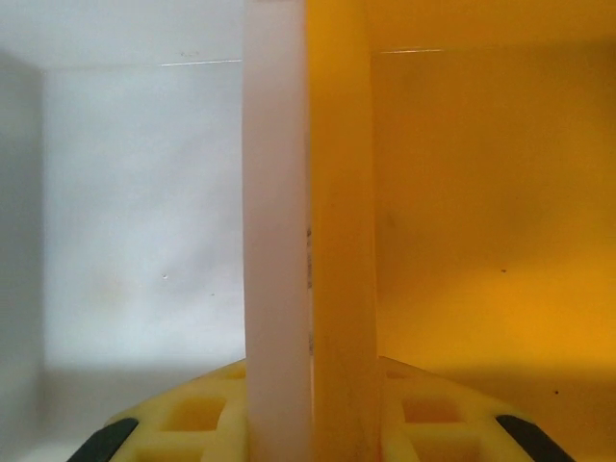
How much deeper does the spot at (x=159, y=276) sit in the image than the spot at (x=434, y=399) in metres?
0.076
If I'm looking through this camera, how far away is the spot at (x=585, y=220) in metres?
0.122
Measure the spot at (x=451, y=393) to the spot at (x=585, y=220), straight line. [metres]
0.090
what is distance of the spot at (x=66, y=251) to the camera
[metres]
0.146
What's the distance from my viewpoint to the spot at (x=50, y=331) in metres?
0.146
